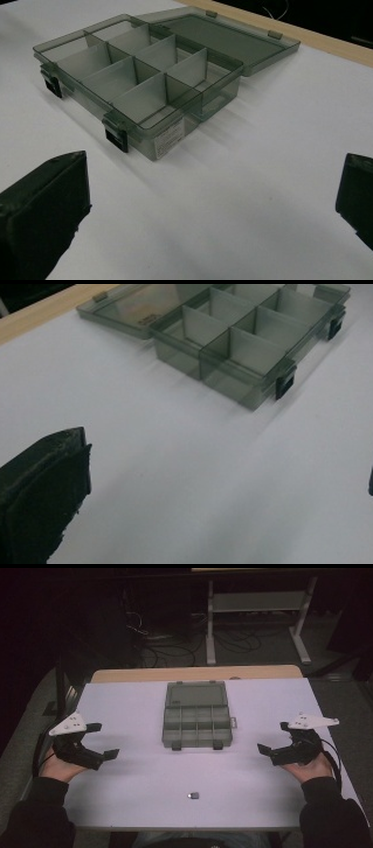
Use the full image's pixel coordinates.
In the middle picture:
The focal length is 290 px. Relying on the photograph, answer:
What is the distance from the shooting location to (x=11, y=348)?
1.127ft

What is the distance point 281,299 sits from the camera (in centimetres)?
32.5

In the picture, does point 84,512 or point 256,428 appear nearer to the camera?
point 84,512

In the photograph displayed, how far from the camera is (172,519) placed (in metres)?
0.212

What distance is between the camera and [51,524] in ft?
0.229

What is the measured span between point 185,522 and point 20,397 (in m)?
0.208

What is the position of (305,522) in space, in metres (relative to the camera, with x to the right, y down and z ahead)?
(0.086, 0.070, 0.203)

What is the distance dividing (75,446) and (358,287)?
463mm

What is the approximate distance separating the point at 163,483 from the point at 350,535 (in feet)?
0.462

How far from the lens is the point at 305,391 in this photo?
278 mm

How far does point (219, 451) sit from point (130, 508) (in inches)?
3.27

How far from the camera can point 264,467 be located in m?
0.232

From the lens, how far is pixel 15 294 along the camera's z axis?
1.680 metres

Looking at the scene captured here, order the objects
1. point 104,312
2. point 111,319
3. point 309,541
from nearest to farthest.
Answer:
point 309,541
point 111,319
point 104,312

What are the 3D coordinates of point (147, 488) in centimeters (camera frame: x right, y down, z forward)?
(-3.0, 5.0, 22.8)

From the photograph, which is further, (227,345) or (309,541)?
(227,345)

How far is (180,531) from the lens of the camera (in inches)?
8.11

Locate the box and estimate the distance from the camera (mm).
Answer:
[247, 324], 301 mm
